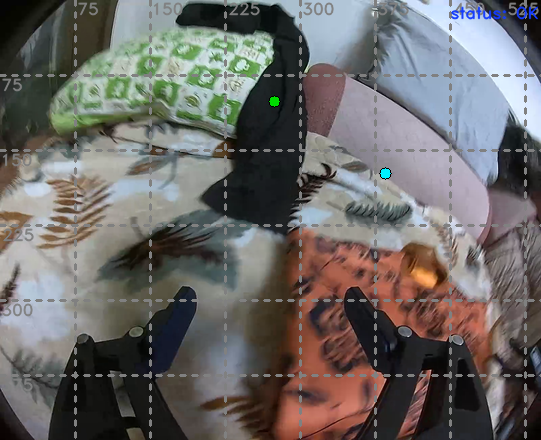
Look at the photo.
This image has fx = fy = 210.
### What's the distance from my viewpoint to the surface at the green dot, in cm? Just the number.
25.5

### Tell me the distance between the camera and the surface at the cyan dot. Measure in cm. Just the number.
40.2

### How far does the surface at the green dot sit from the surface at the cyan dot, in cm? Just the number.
29.8

